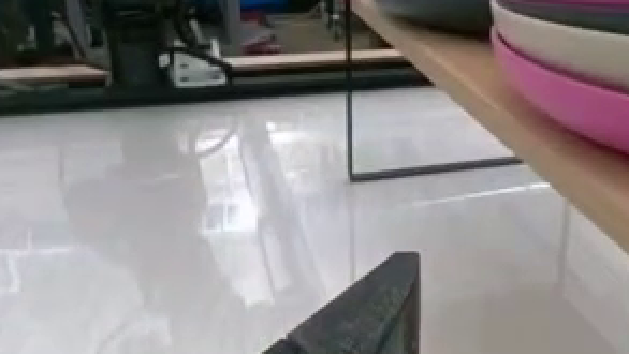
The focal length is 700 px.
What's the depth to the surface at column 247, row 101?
71.5 cm
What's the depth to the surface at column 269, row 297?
41.4 cm
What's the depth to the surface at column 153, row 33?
71.9 cm
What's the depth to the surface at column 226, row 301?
41.2 cm
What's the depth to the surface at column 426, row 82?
76.0 cm
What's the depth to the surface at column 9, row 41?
270.4 cm
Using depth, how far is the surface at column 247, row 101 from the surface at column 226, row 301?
33.6 cm
